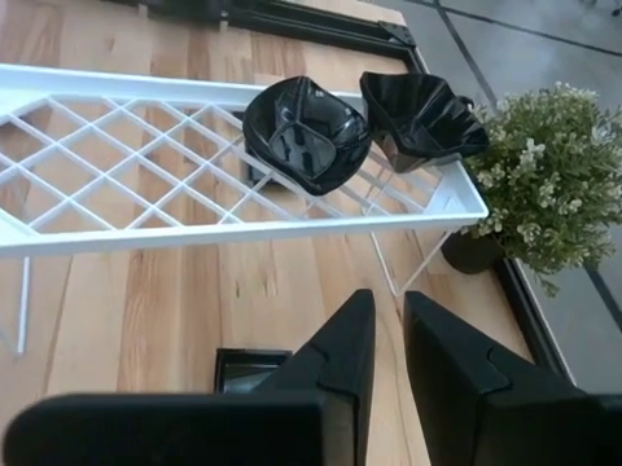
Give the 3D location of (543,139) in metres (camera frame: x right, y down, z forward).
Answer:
(0.200, -0.081, 0.342)

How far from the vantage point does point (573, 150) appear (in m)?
0.325

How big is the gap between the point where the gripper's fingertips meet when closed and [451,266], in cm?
40.8

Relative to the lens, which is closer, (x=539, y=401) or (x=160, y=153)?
(x=539, y=401)

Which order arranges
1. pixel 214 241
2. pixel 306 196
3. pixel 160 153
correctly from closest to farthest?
pixel 214 241 → pixel 306 196 → pixel 160 153

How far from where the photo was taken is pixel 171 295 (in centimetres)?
38.1

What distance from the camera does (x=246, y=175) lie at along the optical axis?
18.91 inches

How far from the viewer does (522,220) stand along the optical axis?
1.143ft

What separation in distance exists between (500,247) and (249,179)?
0.935 ft

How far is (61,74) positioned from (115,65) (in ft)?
0.882

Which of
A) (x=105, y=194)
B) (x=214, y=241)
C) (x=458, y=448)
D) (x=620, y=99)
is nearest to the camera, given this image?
(x=458, y=448)

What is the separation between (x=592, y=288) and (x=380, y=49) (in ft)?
5.458

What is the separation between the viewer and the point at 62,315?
0.349m

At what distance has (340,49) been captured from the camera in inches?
27.07

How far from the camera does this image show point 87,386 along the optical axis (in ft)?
1.064

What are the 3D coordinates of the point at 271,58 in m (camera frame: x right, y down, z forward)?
(-0.056, -0.255, 0.621)

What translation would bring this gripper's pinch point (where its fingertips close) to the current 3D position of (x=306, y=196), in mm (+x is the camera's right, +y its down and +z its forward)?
(-24, -44, 178)

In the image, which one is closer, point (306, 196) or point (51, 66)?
point (306, 196)

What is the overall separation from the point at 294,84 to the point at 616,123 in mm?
277

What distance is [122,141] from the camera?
46.4cm

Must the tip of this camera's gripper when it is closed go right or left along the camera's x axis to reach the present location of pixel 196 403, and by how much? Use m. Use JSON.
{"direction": "left", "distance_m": 0.031}

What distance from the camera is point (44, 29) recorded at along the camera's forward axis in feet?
1.731

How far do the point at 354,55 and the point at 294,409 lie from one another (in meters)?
0.730

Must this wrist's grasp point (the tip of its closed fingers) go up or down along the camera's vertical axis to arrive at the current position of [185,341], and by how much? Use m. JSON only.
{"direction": "down", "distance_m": 0.071}

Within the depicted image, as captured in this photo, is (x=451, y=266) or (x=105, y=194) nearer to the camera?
(x=105, y=194)

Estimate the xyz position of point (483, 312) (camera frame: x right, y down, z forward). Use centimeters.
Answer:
(19.8, 9.1, 46.1)

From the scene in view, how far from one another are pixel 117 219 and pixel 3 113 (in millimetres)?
153
